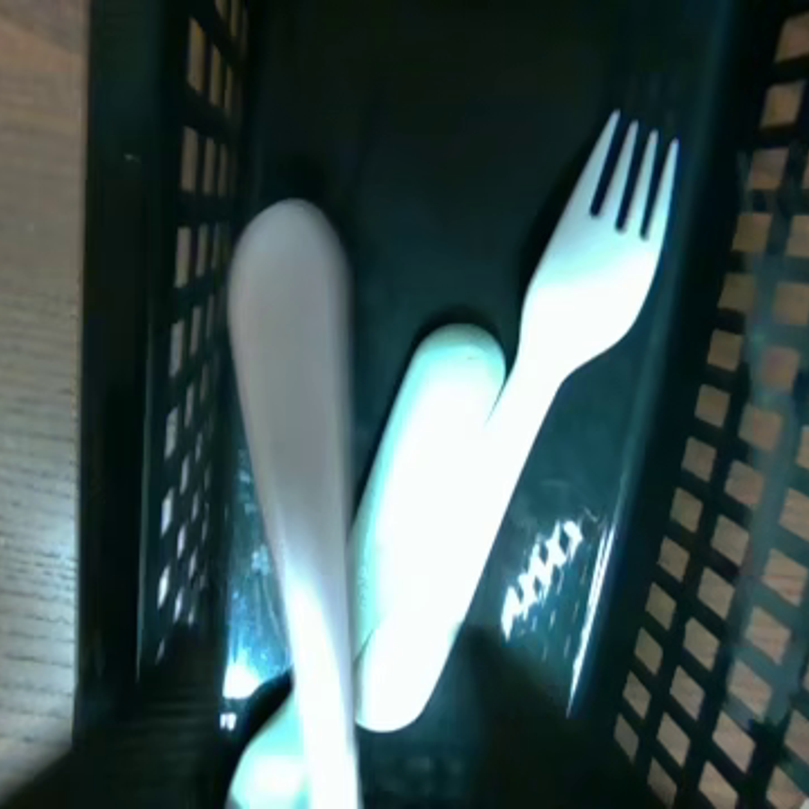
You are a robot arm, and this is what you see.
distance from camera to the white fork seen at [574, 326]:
161mm
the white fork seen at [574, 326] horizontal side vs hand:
right
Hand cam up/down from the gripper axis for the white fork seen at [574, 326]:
up
